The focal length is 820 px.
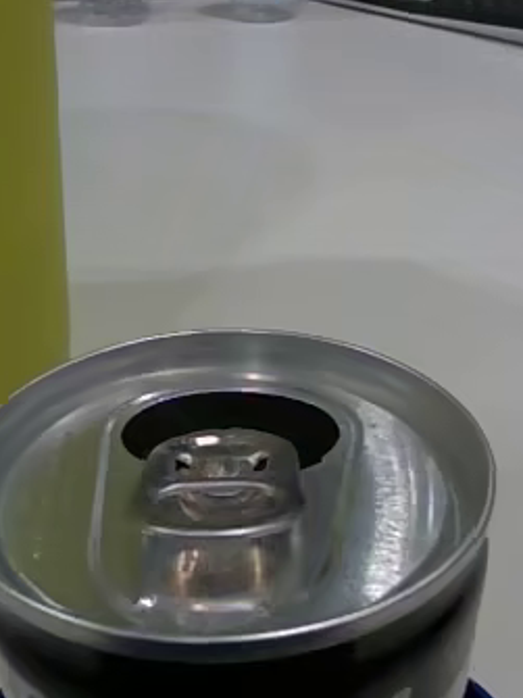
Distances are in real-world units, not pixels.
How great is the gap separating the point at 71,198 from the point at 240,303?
0.449ft

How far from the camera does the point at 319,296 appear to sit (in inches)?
12.74

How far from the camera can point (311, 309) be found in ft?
1.036

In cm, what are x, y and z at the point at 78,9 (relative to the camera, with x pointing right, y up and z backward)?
(-16.6, 30.7, -75.7)

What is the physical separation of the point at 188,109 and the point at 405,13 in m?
0.288

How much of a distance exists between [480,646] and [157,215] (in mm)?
262

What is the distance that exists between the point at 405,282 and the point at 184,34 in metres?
0.450

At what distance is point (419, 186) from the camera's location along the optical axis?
415 millimetres

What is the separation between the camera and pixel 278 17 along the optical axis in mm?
718

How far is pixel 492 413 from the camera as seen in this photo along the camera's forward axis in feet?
0.851

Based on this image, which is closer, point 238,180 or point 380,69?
point 238,180

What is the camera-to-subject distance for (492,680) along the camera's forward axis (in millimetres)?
178

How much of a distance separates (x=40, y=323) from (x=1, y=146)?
0.182 ft

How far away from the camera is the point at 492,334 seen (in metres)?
0.299

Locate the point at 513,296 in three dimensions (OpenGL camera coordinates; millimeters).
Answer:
(97, 20, -321)

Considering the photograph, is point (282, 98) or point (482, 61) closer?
point (282, 98)

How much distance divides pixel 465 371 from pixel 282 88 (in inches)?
13.31

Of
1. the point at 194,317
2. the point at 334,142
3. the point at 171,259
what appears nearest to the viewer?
the point at 194,317

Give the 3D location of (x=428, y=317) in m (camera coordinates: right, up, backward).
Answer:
(0.062, 0.011, -0.310)

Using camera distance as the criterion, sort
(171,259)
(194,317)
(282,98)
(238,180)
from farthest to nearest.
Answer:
(282,98), (238,180), (171,259), (194,317)

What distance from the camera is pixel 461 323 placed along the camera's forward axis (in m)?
0.305

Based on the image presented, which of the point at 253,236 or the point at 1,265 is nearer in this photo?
the point at 1,265

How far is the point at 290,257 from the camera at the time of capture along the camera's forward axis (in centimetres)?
35.2
